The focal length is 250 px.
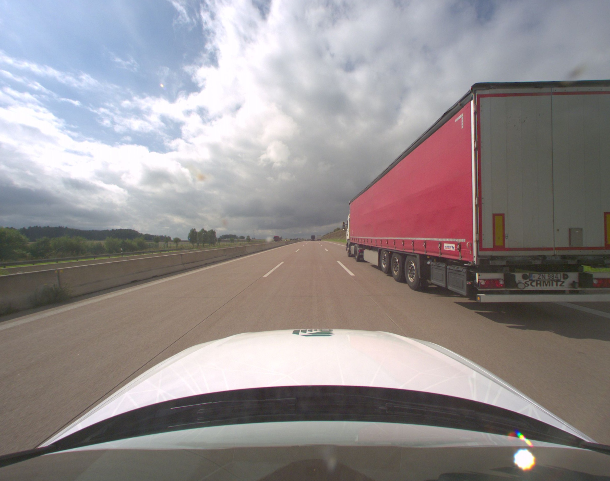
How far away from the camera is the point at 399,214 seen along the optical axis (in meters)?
7.63

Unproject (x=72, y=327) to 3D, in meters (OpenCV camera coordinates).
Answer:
(-4.10, 1.51, 4.50)

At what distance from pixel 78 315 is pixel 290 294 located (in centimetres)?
451

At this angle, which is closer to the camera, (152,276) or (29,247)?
(152,276)

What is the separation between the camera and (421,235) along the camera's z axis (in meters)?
6.17

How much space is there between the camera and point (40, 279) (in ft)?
20.6

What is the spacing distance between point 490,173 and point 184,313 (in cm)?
601

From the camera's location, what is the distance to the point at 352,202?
16407 mm

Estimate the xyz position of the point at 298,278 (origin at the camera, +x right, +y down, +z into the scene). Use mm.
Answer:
(-229, 1393, 9272)

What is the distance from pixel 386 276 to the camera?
9.06 m

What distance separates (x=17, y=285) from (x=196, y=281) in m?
4.26

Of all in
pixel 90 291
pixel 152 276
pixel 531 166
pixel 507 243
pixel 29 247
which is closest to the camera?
pixel 531 166

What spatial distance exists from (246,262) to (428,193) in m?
12.3

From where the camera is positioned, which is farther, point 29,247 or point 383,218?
point 29,247

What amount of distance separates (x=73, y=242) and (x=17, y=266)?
198ft

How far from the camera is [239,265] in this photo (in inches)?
564

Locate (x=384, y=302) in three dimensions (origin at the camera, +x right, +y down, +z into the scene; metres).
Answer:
(1.84, 1.41, 5.72)

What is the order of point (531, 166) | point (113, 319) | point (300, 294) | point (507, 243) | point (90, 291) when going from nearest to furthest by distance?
point (531, 166) < point (507, 243) < point (113, 319) < point (300, 294) < point (90, 291)

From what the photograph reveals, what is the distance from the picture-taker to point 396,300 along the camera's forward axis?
5.83 meters

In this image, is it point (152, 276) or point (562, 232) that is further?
point (152, 276)

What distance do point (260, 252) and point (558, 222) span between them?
23.9 meters

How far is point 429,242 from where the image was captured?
5.66 meters

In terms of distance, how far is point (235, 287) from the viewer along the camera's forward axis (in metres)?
7.84
